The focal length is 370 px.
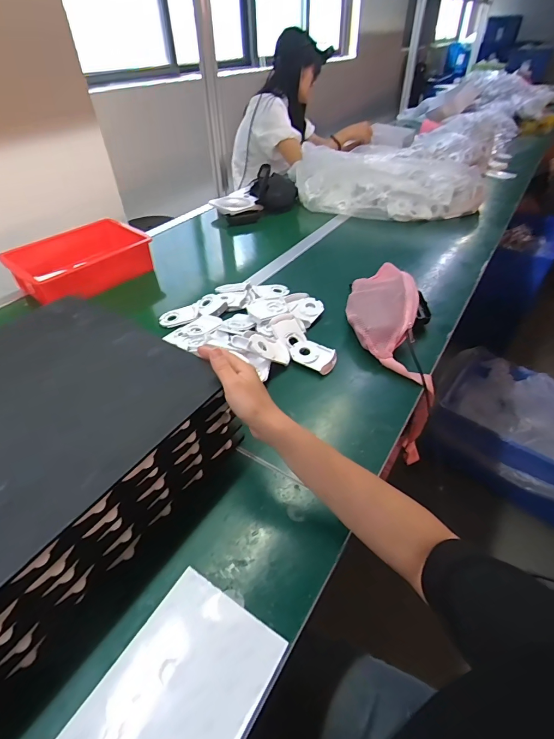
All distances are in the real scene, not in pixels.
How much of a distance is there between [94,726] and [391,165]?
1421mm

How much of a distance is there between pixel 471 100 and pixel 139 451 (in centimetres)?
246.9

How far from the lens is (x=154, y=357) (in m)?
0.509

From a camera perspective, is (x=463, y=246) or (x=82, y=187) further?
(x=82, y=187)

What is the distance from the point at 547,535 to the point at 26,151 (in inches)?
79.81

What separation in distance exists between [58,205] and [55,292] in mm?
642

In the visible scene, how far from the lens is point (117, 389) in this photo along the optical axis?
47.0 centimetres

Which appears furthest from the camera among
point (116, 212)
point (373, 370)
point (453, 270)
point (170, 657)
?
point (116, 212)

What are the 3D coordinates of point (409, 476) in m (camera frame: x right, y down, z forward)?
(0.521, 0.421, 1.453)

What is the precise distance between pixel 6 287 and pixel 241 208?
0.795m

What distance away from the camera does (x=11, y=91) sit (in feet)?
3.452

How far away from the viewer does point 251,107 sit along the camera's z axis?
1.573 meters

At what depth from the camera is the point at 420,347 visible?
0.757 metres

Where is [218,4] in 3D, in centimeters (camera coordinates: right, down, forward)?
(-32.0, -200.9, 203.6)

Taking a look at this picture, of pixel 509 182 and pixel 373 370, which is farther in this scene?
pixel 509 182

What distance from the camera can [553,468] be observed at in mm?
1019

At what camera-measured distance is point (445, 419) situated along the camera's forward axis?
1.235 meters

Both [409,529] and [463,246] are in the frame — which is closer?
[409,529]

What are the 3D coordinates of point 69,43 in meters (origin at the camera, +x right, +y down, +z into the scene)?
(-0.605, -0.948, 1.079)

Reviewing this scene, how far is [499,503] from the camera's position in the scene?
4.085 feet

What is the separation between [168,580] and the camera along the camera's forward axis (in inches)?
16.77

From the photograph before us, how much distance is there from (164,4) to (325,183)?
137.6 cm

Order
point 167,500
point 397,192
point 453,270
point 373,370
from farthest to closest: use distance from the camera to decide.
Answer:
point 397,192
point 453,270
point 373,370
point 167,500
